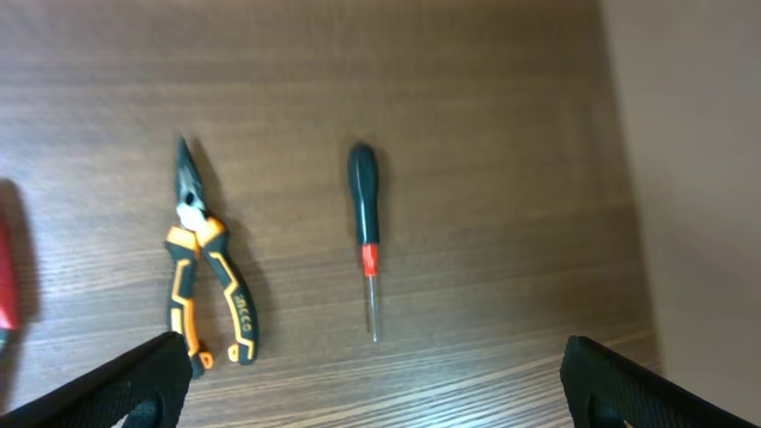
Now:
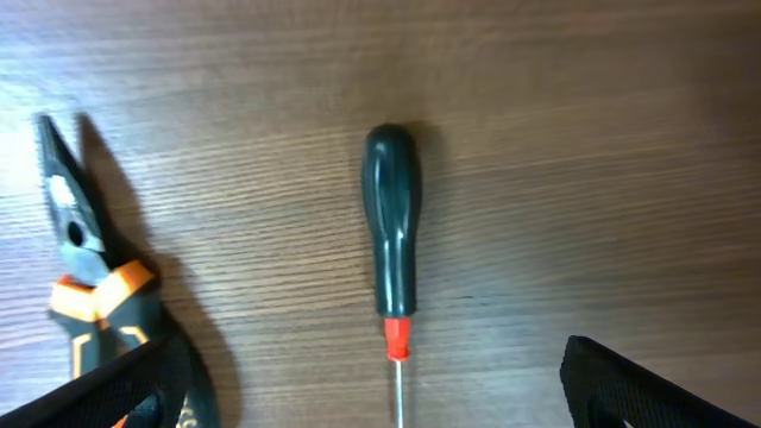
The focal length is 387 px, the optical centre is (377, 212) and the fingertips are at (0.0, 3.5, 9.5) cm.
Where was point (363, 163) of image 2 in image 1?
[347, 164]
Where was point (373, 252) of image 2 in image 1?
[355, 209]
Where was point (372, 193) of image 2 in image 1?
[354, 175]
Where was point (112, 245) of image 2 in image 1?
[207, 208]
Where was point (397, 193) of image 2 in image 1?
[367, 174]
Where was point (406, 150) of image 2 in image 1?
[370, 154]
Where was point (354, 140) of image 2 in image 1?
[342, 155]
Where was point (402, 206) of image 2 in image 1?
[369, 180]
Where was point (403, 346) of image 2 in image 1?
[373, 265]
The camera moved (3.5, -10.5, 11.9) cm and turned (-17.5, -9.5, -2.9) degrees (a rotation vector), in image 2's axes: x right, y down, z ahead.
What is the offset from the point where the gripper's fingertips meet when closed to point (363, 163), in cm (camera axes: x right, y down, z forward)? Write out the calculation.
Same point in image 1: (347, 164)
Lens distortion: small
With the camera's turn undone = (347, 164) rotated by (17.5, 9.5, 2.9) degrees = (418, 35)
Disparity in y = 35 - 163 = -128 px
Pixels from centre = 35 - 212 = -177 px
Depth = (focal length · move down - pixels from centre · move ahead) / disparity = (387 · (-10.5) - (-177) · 11.9) / (-128) = (-4063.5 - (-2106.3)) / (-128) = -1957.2 / (-128) = 15.3 cm
Right of the camera = (x - centre x) · depth / focal length = (363 - 377) · 15.3 / 387 = -0.6 cm
Down from the camera = (y - centre y) · depth / focal length = (163 - 212) · 15.3 / 387 = -1.9 cm
Offset = (right, down, depth) - fingertips = (-0.6, -1.9, 15.3) - (0.0, 3.5, 9.5) = (-0.6, -5.4, 5.8) cm
Between the fingers? no
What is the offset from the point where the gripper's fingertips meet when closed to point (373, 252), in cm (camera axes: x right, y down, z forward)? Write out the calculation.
Same point in image 1: (355, 209)
Lens distortion: small
With the camera's turn undone = (355, 209) rotated by (17.5, 9.5, 2.9) degrees = (424, 87)
Disparity in y = 87 - 252 = -165 px
Pixels from centre = 87 - 212 = -125 px
Depth = (focal length · move down - pixels from centre · move ahead) / disparity = (387 · (-10.5) - (-125) · 11.9) / (-165) = (-4063.5 - (-1487.5)) / (-165) = -2576 / (-165) = 15.6 cm
Right of the camera = (x - centre x) · depth / focal length = (373 - 377) · 15.6 / 387 = -0.2 cm
Down from the camera = (y - centre y) · depth / focal length = (252 - 212) · 15.6 / 387 = 1.6 cm
Offset = (right, down, depth) - fingertips = (-0.2, 1.6, 15.6) - (0.0, 3.5, 9.5) = (-0.2, -1.9, 6.1) cm
Between the fingers? no
